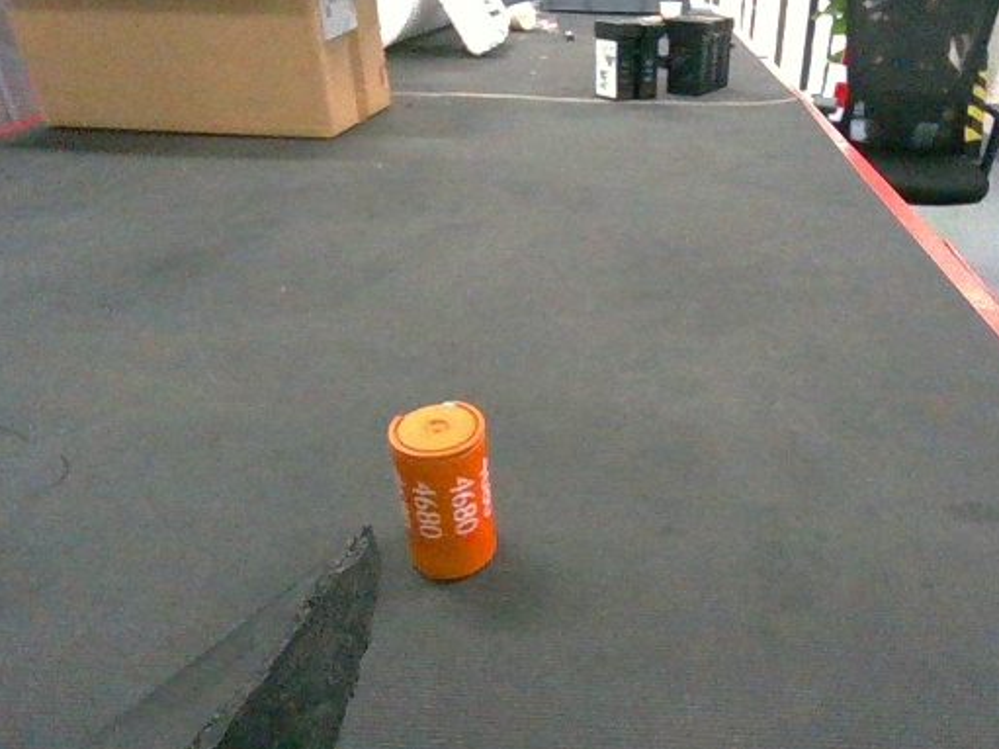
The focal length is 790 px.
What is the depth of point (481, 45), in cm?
189.4
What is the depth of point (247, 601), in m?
0.383
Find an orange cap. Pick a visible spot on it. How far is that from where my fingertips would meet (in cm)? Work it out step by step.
Where the fingertips would meet: pixel (676, 567), depth ≈ 10.1 cm
Orange cap: pixel (444, 491), depth ≈ 36.6 cm
Forward = object depth - fingertip depth = 36.6 - 10.1 = 26.5 cm
Right of the fingertips ≈ -8.4 cm
Down from the fingertips ≈ 2.5 cm
Total distance = √(forward² + right² + down²) = √(26.5² + (-8.4)² + 2.5²) = 27.9 cm
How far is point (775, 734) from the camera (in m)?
0.329
